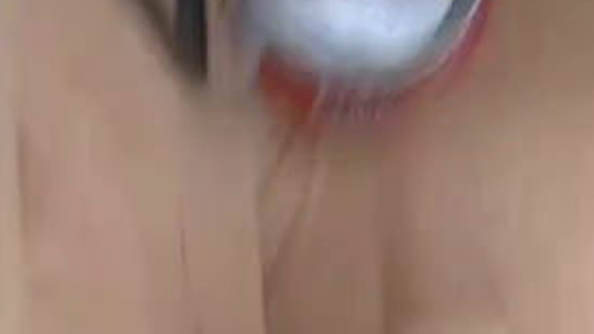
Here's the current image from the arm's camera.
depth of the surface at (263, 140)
approx. 0.272 metres
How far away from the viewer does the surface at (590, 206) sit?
approx. 0.270 metres
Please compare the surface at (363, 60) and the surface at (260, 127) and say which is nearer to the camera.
the surface at (363, 60)
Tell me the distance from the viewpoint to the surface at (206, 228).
approx. 0.269 metres
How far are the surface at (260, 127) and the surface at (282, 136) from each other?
approx. 0.009 metres
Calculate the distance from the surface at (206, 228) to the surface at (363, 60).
approx. 0.135 metres
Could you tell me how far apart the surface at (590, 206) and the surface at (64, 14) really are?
approx. 0.214 metres
